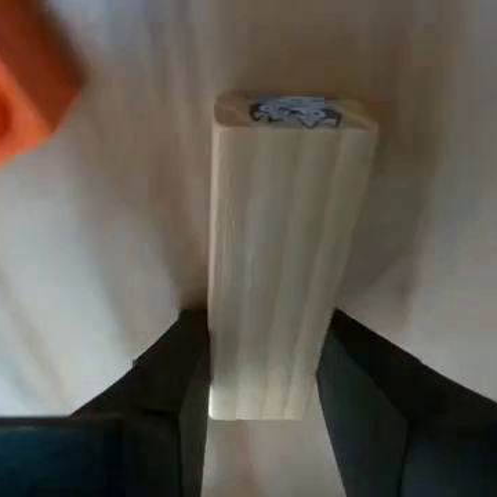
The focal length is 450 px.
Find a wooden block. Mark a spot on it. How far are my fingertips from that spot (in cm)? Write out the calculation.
Where the fingertips would meet: at (259, 331), depth ≈ 11.0 cm
Wooden block: at (287, 249), depth ≈ 7.8 cm
Ahead = object depth − fingertip depth = 7.8 − 11.0 = -3.2 cm
Right of the fingertips ≈ 0.2 cm
Down from the fingertips ≈ -2.0 cm
Total distance = √(ahead² + right² + down²) = √((-3.2)² + 0.2² + (-2.0)²) = 3.8 cm
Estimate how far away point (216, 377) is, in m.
0.098
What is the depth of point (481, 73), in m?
0.084
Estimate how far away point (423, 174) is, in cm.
9.6
